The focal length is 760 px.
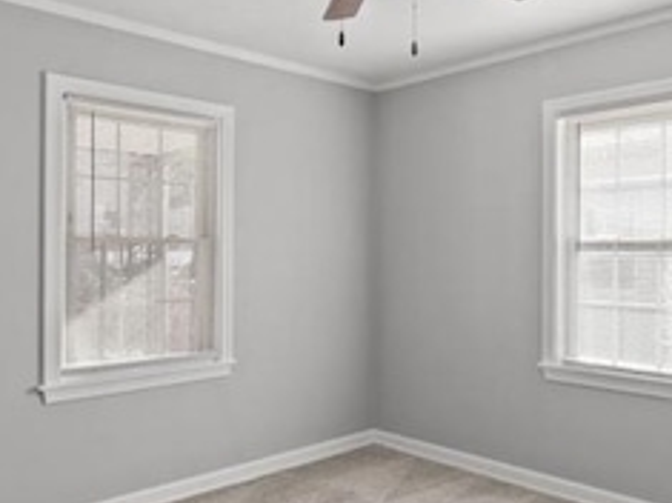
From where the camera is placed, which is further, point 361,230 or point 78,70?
point 361,230

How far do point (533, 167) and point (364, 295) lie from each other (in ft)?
4.96

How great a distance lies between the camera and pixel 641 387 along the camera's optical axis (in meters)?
3.60

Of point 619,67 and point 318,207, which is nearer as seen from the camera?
point 619,67

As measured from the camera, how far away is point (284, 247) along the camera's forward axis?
4.64 metres

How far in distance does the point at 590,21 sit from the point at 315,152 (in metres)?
1.83

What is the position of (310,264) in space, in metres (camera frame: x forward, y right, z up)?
(4.77, -0.14, -0.09)

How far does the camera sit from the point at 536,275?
414cm

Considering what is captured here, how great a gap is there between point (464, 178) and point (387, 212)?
67 centimetres

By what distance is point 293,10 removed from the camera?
3693 mm

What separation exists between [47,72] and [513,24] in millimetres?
2257

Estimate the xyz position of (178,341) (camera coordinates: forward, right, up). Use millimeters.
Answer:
(4252, -844, -502)

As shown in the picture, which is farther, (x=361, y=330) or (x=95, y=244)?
(x=361, y=330)

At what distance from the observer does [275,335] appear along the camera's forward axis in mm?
4599

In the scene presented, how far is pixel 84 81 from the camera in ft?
12.4

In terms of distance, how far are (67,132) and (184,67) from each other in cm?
73

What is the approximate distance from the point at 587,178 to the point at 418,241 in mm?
1198

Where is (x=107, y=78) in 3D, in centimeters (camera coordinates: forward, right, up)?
(389, -111, 85)

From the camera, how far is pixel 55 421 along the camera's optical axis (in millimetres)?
3684

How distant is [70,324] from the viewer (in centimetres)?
382

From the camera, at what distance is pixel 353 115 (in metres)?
4.99
